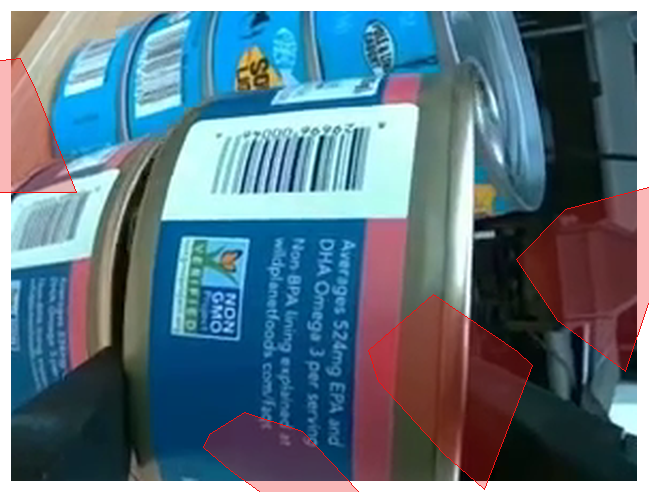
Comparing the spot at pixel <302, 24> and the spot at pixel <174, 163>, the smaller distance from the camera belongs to the spot at pixel <174, 163>.
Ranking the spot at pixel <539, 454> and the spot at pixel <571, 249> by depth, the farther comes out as the spot at pixel <571, 249>.
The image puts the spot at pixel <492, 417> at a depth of 9 cm.
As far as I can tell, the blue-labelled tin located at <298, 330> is 9 cm from the camera.
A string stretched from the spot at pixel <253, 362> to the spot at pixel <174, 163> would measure 3 cm.
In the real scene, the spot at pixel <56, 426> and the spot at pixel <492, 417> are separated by 5 cm, point to point.
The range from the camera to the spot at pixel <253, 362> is 9 cm.
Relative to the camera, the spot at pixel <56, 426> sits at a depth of 7 cm.
